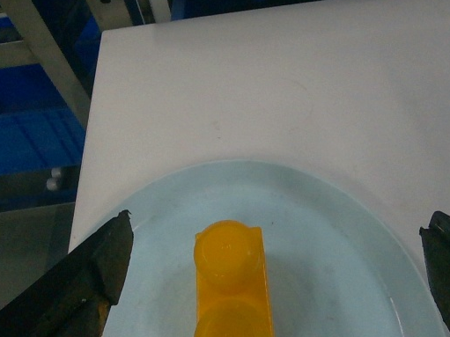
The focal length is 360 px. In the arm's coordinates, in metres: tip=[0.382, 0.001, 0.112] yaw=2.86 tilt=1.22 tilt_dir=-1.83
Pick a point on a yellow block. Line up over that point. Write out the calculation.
Yellow block: pixel (230, 289)
Where the gripper would land: (280, 319)
Offset right in the picture ≈ -0.017 m
Offset up in the picture ≈ -0.001 m
Picture right, in the arm's axes = (cos(yaw), sin(yaw)) = (cos(2.86), sin(2.86)) = (-0.961, 0.278)
Picture up, in the arm's axes = (-sin(yaw), cos(yaw)) = (-0.278, -0.961)
Move = offset right * picture right + offset up * picture up = -0.017 * (-0.961, 0.278) + (-0.001) * (-0.278, -0.961) = (0.017, -0.004) m
Target = tip + move = (0.382, 0.001) + (0.017, -0.004) = (0.399, -0.003) m
Distance to move = sqrt(0.017^2 + (-0.004)^2) = 0.017 m
Lined up already (within 0.02 m)? 0.017 < 0.02, so yes
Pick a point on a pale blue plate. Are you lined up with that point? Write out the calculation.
Pale blue plate: pixel (326, 230)
Where the gripper would land: (280, 319)
Offset right in the picture ≈ 0.030 m
Offset up in the picture ≈ 0.044 m
Picture right, in the arm's axes = (cos(yaw), sin(yaw)) = (cos(2.86), sin(2.86)) = (-0.961, 0.278)
Picture up, in the arm's axes = (-sin(yaw), cos(yaw)) = (-0.278, -0.961)
Move = offset right * picture right + offset up * picture up = 0.030 * (-0.961, 0.278) + 0.044 * (-0.278, -0.961) = (-0.041, -0.034) m
Target = tip + move = (0.382, 0.001) + (-0.041, -0.034) = (0.341, -0.033) m
Distance to move = sqrt((-0.041)^2 + (-0.034)^2) = 0.053 m
Lined up (within 0.02 m)? 0.053 >= 0.02, so no
